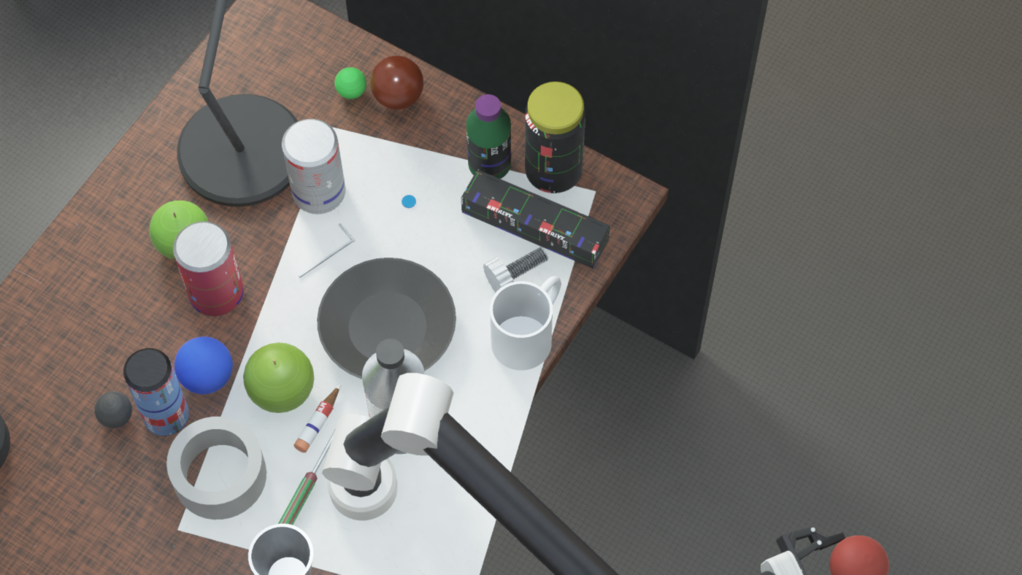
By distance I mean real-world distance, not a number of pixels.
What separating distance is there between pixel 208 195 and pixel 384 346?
1.388 ft

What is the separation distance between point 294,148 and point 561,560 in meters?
0.621

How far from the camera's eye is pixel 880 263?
326.6 centimetres

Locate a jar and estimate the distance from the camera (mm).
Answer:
[554, 137], 2263 mm

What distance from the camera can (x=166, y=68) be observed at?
3449mm

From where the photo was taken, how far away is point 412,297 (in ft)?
7.590

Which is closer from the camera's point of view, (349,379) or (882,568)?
(882,568)

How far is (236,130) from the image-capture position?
7.894 feet

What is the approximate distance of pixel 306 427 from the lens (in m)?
2.226

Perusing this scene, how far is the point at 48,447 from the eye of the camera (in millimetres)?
2234

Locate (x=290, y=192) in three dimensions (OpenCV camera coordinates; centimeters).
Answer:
(-27.1, -11.7, 238.7)

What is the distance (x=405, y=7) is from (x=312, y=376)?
0.755 m

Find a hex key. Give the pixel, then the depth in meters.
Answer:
[333, 253], 2.342 meters

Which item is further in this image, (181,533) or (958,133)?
(958,133)

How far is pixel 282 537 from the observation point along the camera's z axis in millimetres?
2129

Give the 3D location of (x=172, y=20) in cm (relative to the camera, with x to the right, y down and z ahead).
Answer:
(-61.0, -48.2, 349.7)

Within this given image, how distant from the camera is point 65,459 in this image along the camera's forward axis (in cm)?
222.8

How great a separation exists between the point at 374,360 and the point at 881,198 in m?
1.475

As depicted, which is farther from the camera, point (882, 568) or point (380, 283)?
point (380, 283)
